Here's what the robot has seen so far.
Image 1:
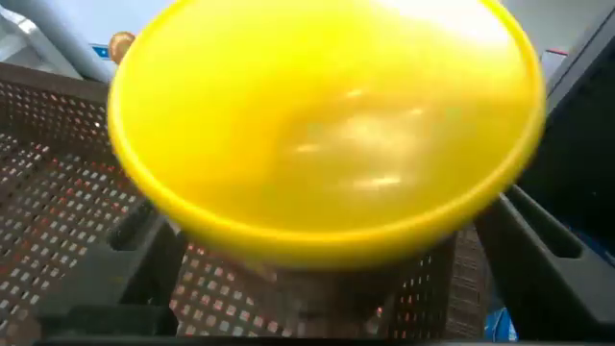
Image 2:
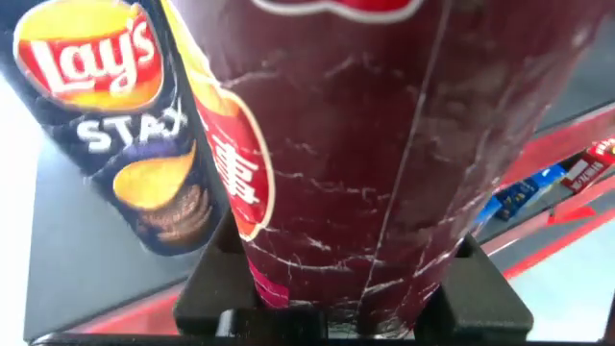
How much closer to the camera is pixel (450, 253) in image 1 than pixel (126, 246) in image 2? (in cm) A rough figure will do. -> 7cm
